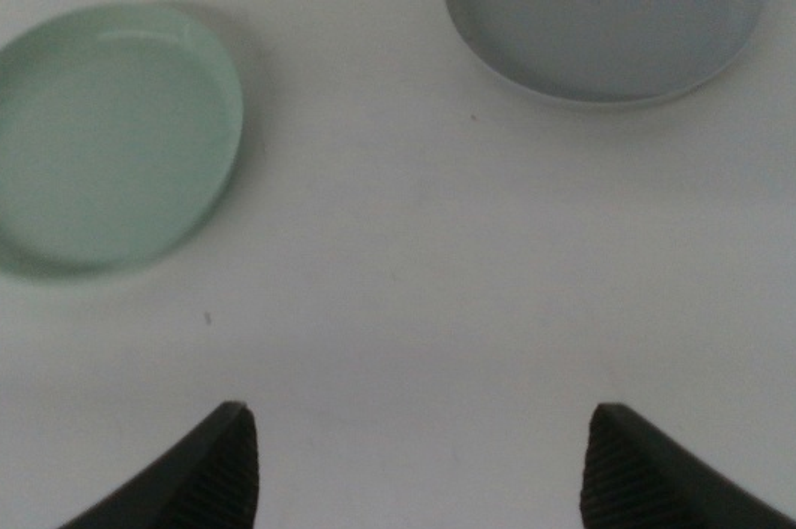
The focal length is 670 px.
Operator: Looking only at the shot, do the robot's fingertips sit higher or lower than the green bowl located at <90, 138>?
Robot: Lower.
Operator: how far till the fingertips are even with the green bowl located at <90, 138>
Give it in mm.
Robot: Roughly 320 millimetres.
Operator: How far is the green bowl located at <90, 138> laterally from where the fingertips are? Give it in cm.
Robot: Left: 19 centimetres.
